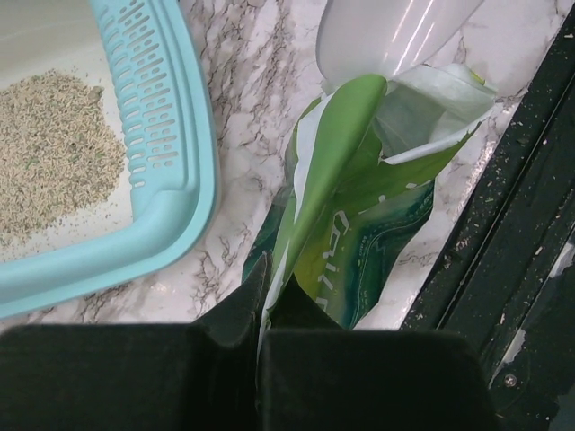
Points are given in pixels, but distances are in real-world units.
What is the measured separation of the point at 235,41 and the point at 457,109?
0.343m

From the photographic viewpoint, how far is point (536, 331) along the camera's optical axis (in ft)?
1.104

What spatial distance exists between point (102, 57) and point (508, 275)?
533 mm

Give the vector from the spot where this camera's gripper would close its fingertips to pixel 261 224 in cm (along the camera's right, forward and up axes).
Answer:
(-2.5, 24.6, 1.4)

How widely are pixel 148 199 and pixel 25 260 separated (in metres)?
0.113

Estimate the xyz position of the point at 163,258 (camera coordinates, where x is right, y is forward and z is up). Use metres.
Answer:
(-0.113, 0.312, -0.034)

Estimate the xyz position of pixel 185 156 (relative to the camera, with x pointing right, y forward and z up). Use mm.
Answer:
(-90, 304, 55)

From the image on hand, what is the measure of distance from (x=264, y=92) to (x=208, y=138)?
12.6cm

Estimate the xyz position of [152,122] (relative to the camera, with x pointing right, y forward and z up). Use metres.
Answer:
(-0.122, 0.311, 0.086)

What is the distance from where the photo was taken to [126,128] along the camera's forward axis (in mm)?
324

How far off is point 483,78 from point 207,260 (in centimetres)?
35.8

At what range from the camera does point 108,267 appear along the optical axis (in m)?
0.310

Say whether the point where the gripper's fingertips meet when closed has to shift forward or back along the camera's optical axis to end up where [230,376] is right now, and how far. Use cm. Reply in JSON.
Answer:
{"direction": "back", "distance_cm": 9.8}

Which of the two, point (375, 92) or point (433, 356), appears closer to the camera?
point (433, 356)

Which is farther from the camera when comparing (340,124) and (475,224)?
(475,224)

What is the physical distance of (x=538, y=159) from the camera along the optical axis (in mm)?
350

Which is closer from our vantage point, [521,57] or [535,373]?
[535,373]

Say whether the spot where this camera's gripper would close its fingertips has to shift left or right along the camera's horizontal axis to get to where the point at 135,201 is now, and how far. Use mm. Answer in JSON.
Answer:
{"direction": "left", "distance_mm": 132}

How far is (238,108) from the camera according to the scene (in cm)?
40.9

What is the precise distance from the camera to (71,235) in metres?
0.434

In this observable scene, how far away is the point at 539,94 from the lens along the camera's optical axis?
0.354 m

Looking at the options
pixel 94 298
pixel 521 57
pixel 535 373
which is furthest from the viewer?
pixel 94 298

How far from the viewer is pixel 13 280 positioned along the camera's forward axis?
0.963 feet

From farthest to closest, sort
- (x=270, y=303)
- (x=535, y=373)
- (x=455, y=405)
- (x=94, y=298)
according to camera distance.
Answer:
(x=94, y=298), (x=535, y=373), (x=270, y=303), (x=455, y=405)

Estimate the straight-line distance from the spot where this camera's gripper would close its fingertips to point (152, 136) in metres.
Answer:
0.220

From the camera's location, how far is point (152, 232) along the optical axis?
0.295m

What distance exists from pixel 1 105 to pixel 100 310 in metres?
0.303
